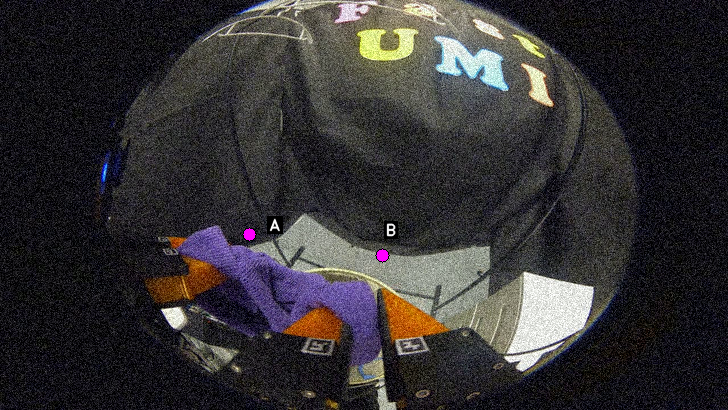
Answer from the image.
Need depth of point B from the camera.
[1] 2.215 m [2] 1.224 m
2
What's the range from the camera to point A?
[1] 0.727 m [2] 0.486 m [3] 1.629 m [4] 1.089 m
4
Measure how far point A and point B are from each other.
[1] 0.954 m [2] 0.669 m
1
